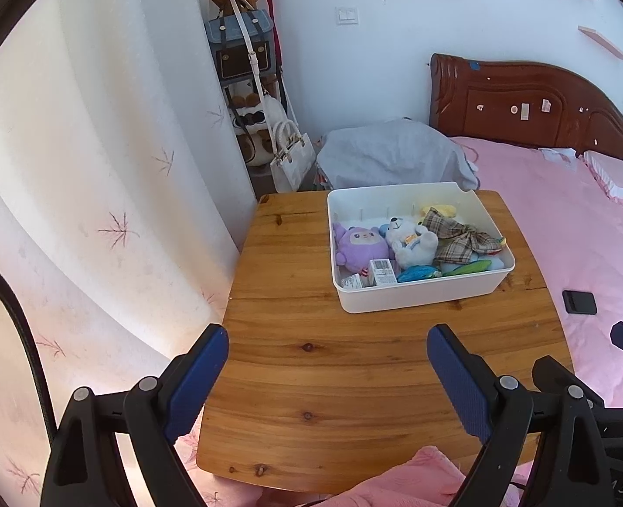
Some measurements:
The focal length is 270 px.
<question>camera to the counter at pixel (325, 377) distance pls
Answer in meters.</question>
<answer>The camera is 0.383 meters from the counter at pixel (325, 377).</answer>
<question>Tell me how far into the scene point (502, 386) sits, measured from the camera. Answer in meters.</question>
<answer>Roughly 0.066 meters from the viewpoint.</answer>
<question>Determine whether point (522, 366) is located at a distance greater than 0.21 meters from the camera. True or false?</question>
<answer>True</answer>
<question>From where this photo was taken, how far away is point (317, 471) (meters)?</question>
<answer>It's about 0.283 meters away.</answer>
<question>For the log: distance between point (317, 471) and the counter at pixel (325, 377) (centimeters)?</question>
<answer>It's about 15.2 centimeters.</answer>
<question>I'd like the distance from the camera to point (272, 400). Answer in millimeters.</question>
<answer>Depth: 360 millimeters.</answer>
